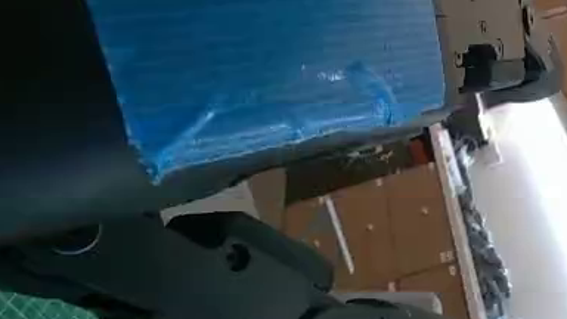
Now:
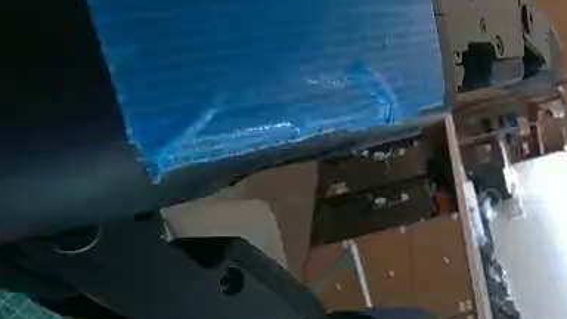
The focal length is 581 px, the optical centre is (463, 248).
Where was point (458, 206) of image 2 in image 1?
[434, 155]
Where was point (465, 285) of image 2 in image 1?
[445, 236]
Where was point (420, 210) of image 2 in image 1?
[395, 161]
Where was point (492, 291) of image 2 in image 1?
[472, 240]
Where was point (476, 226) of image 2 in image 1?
[453, 175]
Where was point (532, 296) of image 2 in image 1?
[512, 241]
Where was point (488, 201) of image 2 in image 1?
[464, 149]
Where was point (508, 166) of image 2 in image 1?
[483, 112]
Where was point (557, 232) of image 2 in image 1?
[535, 177]
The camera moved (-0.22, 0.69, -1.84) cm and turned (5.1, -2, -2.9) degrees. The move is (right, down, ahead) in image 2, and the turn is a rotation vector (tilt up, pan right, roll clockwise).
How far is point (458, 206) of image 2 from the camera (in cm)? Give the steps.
Match in image 1: (434, 155)
Lens distortion: small
Without the rotation = (434, 155) rotated by (-5.1, 2, 2.9) degrees = (458, 207)
Parallax in y = 207 − 206 = 1 px, too small to triangulate
Depth by eye ≈ 298.7 cm
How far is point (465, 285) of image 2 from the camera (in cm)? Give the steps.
Match in image 1: (445, 236)
Lens distortion: small
Without the rotation = (445, 236) rotated by (-5.1, 2, 2.9) degrees = (465, 287)
Parallax in y = 287 − 285 = 2 px, too small to triangulate
Depth by eye ≈ 254.9 cm
